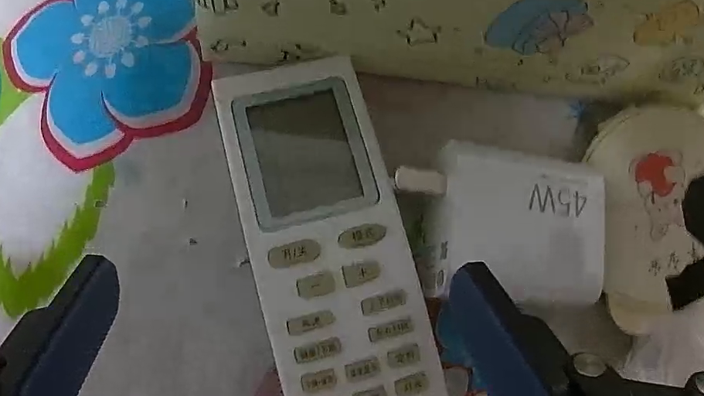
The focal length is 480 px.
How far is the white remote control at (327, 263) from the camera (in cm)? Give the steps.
Actual size ≈ 4.3 cm
Opposite edges: (255, 283), (407, 243)
Size in pixels = √((407 − 255)² + (283 − 243)²) = 157 px
Distance = focal length × actual size / size in pixels = 480 × 4.3 / 157 = 13.1 cm
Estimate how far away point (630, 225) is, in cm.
13.0
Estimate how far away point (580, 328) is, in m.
0.136
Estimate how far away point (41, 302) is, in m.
0.134
